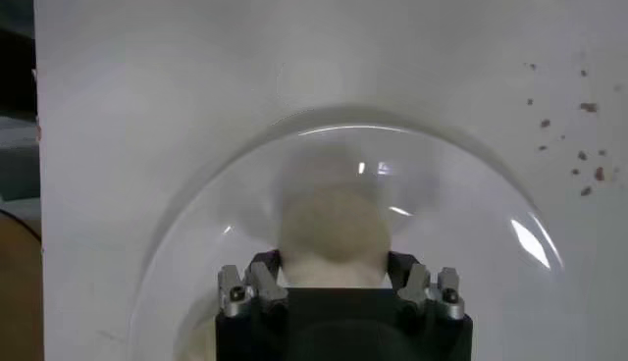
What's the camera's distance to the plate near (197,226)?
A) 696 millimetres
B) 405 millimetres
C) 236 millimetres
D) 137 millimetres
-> C
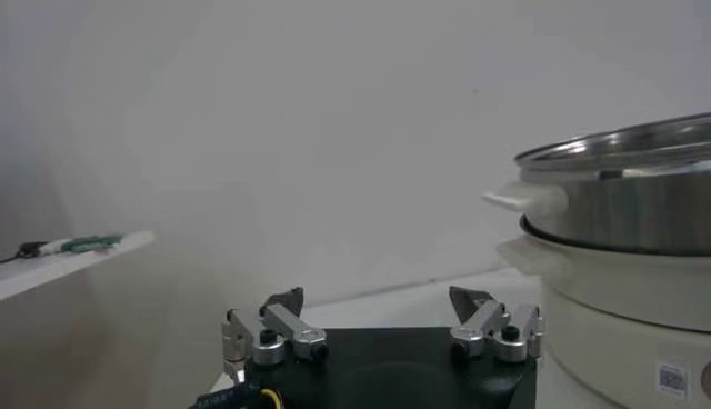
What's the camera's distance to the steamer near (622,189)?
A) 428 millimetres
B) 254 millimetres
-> B
